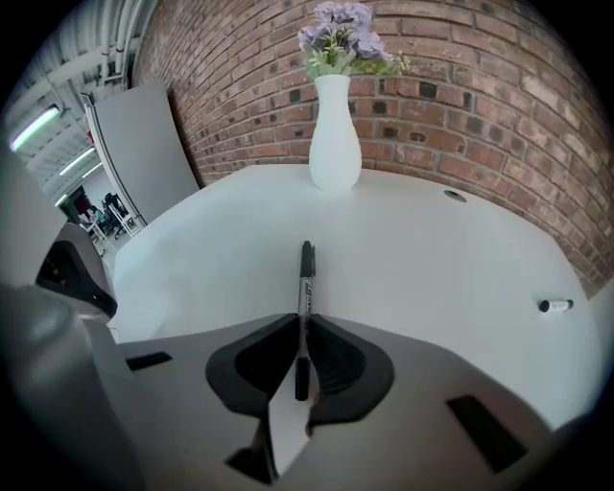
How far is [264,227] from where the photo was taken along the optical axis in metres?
0.23

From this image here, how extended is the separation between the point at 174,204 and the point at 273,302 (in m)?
1.28

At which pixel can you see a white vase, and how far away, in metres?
(335,134), 0.212 metres

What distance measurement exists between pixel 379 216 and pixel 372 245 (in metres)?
0.07

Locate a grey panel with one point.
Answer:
(138, 145)

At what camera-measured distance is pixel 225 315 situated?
127 mm

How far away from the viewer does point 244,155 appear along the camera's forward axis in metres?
0.64

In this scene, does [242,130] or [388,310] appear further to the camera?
[242,130]

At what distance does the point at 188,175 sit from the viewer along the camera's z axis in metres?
0.90

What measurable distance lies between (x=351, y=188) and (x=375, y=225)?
133mm

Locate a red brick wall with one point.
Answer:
(479, 106)

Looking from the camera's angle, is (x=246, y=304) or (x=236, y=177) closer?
(x=246, y=304)

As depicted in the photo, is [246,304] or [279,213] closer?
[246,304]

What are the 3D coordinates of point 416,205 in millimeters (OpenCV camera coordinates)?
(207, -71, 227)

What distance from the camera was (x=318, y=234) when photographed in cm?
19.8

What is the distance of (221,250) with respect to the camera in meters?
0.20

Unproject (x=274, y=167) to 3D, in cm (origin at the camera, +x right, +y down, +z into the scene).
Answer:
(-11.6, -28.8, 50.5)

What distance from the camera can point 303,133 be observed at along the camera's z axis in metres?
0.43

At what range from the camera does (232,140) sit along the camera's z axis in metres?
0.60

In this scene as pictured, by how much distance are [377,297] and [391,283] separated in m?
0.02
